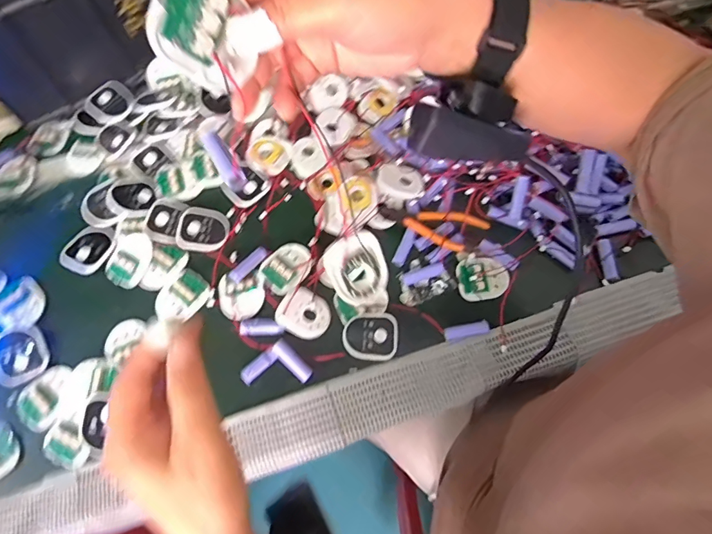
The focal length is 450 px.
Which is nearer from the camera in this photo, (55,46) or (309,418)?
(309,418)

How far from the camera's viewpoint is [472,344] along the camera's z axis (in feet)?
1.611

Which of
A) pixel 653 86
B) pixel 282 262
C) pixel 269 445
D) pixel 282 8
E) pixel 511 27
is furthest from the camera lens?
pixel 282 262

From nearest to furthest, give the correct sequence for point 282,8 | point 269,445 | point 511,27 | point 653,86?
point 282,8, point 511,27, point 653,86, point 269,445

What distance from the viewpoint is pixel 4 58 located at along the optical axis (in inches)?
20.96

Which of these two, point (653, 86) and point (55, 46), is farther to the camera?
point (55, 46)

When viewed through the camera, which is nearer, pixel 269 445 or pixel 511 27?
pixel 511 27

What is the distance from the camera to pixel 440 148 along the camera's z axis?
10.58 inches

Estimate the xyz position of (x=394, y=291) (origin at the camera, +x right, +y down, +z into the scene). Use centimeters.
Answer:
(4.5, 2.8, 52.1)

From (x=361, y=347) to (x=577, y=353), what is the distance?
9.19 inches

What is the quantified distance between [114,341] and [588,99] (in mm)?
503

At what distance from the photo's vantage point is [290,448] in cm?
45.7

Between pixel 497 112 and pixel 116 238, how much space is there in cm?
47.3

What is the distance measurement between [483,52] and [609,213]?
37.3 cm

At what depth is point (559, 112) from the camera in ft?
0.951

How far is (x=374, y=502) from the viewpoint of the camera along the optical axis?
1048 mm

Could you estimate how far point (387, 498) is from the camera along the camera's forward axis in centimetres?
106.2

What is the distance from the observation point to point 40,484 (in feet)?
1.485

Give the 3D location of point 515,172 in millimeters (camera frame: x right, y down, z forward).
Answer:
(185, -109, 521)

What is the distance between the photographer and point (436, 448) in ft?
1.901

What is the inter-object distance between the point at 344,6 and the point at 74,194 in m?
0.515

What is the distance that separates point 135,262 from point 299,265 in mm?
192

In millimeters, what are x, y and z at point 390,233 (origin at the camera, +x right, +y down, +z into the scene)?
(42, -40, 542)
